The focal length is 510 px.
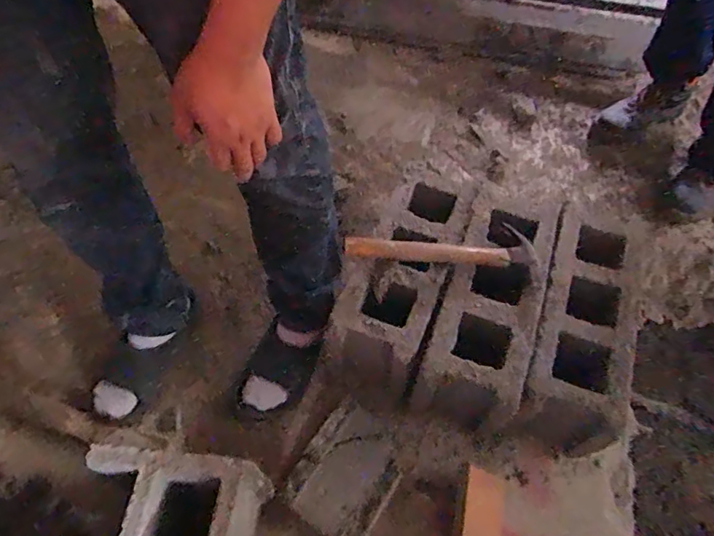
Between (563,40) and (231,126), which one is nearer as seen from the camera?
(231,126)

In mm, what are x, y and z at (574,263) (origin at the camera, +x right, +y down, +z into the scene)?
(369, -8, 858)

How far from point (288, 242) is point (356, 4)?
3.336ft

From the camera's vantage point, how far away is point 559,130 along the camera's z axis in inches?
52.60

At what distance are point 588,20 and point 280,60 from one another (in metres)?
1.345

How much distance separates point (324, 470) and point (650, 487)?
1039 millimetres

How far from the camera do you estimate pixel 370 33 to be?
1.516 m

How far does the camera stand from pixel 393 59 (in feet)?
4.865

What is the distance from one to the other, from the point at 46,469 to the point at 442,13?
5.252 feet

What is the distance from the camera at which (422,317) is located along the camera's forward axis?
791mm

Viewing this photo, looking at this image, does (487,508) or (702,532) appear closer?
(487,508)

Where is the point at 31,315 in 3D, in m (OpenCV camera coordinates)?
(-0.643, 0.094, 0.999)

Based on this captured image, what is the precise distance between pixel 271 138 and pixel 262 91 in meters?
0.054

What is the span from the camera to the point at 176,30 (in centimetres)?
49.6

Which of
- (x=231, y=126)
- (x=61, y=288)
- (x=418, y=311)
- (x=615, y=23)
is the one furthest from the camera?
(x=615, y=23)

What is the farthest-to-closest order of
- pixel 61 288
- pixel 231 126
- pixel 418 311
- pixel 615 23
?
pixel 615 23, pixel 61 288, pixel 418 311, pixel 231 126

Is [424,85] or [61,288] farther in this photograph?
[424,85]

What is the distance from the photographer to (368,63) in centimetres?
146.5

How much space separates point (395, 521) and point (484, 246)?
0.467 m

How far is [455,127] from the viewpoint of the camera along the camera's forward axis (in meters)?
1.317

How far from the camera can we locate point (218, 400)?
90.3 centimetres

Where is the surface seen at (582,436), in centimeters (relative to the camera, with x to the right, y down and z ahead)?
(37.2, 27.9, 83.5)

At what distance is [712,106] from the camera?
1.322 metres
